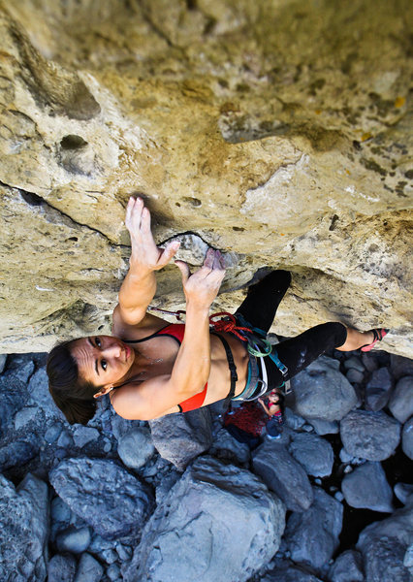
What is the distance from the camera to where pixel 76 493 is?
173 inches

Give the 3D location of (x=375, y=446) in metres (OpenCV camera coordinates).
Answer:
(2.09, 1.92, 4.48)

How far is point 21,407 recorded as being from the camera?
5379 mm

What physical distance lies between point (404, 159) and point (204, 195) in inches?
32.1

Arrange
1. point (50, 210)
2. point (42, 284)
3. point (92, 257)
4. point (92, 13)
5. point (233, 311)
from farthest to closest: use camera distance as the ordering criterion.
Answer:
point (233, 311), point (42, 284), point (92, 257), point (50, 210), point (92, 13)

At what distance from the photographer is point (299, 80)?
38.9 inches

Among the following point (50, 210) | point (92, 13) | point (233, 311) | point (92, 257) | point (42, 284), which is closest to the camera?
point (92, 13)

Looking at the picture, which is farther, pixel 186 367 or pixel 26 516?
pixel 26 516

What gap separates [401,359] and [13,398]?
18.1 feet

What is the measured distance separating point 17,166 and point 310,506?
4.68 m

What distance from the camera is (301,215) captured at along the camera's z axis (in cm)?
176

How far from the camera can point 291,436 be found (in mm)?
4918

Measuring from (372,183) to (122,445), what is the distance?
15.1 ft

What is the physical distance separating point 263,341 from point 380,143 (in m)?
1.72

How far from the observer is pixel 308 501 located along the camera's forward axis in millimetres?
4316

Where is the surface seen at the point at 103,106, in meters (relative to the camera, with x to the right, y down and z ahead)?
(-0.36, -0.65, 1.28)

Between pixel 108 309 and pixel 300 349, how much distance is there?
186cm

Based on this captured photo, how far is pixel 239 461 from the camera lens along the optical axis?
15.0ft

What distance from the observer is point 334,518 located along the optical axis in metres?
4.29

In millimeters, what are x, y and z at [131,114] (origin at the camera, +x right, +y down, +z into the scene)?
(-253, -591, 1223)

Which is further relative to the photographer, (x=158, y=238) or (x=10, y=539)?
(x=10, y=539)

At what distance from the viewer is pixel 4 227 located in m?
1.87
